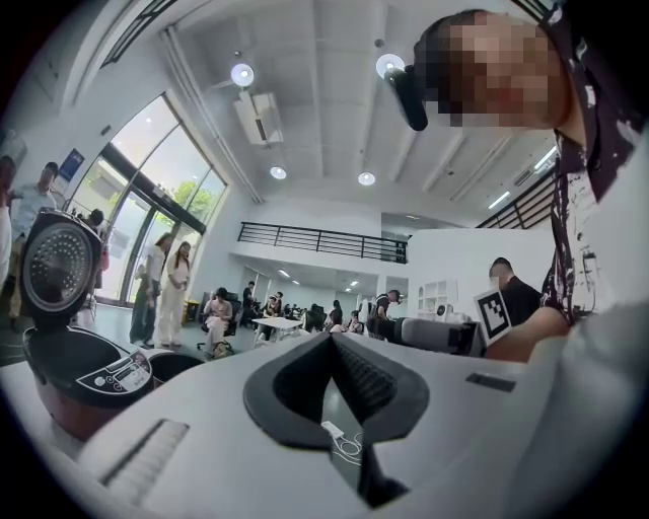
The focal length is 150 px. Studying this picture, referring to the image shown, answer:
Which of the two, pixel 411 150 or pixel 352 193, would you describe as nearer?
pixel 411 150

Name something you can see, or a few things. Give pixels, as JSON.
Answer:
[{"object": "cooker", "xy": [87, 372]}]

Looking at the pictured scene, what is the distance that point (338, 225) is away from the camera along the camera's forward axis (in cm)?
546.3

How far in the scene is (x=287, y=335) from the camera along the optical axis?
9.665 feet

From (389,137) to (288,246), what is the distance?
5.021 meters

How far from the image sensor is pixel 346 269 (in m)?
4.915

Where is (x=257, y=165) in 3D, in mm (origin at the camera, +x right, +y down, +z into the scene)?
(-2797, -3691, 5322)

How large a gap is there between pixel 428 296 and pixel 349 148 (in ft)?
16.780

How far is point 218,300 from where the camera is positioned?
2413mm

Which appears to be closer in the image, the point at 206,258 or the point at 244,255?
the point at 206,258

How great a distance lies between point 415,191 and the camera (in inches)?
225.32

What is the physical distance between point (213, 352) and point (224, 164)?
17.072ft

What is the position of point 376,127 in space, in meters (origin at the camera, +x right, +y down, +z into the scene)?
(1.545, -4.019, 3.757)

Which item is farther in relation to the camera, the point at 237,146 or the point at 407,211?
the point at 407,211

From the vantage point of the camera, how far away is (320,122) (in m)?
3.782

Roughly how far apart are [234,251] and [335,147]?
17.080 ft

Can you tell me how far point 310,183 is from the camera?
6020 mm

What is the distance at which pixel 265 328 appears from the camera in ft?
10.125
